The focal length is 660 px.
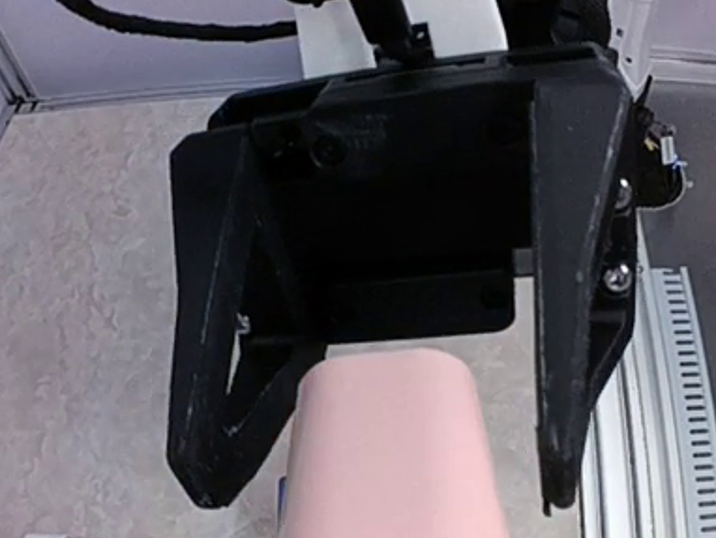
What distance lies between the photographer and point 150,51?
0.836 meters

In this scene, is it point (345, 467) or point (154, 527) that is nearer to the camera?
point (345, 467)

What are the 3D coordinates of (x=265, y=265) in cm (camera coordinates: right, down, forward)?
(-2.1, -0.1, 15.0)

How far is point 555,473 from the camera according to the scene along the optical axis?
88mm

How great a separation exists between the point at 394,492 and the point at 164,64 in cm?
88.4

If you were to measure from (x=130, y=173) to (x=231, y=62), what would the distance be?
0.217 m

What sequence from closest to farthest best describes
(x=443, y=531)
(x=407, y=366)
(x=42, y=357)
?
1. (x=443, y=531)
2. (x=407, y=366)
3. (x=42, y=357)

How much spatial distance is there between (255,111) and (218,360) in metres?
0.068

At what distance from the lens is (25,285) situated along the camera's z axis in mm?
670

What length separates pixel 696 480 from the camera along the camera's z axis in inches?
19.18

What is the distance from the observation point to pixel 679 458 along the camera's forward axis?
50.0 cm

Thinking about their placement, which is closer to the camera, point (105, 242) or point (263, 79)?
point (105, 242)

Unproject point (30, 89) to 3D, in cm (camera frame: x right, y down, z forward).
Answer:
(-49.9, -27.1, 90.0)

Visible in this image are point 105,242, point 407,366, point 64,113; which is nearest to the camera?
point 407,366

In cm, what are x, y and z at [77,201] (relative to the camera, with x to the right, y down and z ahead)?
(-32.8, -7.8, 72.7)

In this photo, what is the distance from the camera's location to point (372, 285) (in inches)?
6.60

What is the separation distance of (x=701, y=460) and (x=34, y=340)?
2.124 feet

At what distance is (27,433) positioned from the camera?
22.64 inches

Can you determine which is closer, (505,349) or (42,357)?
(505,349)

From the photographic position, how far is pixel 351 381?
0.287 feet

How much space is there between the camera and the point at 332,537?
0.067m

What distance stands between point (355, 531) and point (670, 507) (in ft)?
1.683

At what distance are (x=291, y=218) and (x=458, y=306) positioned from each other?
46 millimetres
